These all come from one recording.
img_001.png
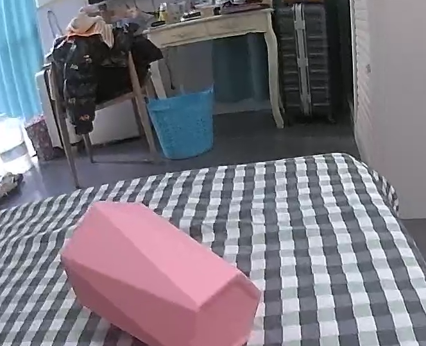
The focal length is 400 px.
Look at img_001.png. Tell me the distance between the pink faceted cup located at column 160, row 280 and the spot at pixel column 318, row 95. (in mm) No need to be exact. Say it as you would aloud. two thousand one hundred eighty-eight millimetres
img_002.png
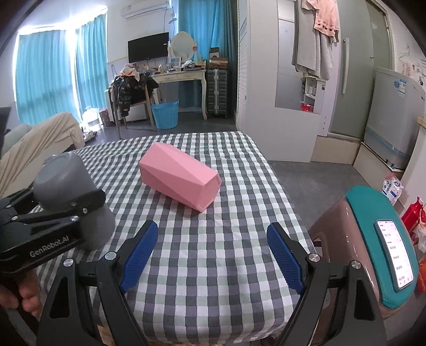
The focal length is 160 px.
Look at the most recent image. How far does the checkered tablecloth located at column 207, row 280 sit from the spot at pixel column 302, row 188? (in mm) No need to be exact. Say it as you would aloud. one thousand eighty-seven millimetres
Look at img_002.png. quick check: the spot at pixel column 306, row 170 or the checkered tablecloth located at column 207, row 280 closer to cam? the checkered tablecloth located at column 207, row 280
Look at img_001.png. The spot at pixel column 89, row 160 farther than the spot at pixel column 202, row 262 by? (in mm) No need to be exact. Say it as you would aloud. two thousand three hundred twenty-three millimetres
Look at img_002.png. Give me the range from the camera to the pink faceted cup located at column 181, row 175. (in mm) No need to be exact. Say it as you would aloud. one hundred eighty-two millimetres
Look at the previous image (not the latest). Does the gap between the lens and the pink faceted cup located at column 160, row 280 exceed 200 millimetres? nope
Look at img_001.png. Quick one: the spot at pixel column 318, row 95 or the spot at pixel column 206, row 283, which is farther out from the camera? the spot at pixel column 318, row 95
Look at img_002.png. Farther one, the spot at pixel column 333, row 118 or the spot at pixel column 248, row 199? the spot at pixel column 333, row 118
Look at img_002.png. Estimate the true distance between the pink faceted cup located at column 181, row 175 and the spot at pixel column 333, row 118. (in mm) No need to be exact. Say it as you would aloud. one thousand four hundred sixty-three millimetres
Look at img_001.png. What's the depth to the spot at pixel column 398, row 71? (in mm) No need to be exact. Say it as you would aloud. nine hundred ninety millimetres
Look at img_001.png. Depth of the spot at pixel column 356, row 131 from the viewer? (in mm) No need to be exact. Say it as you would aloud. one thousand eight hundred sixteen millimetres
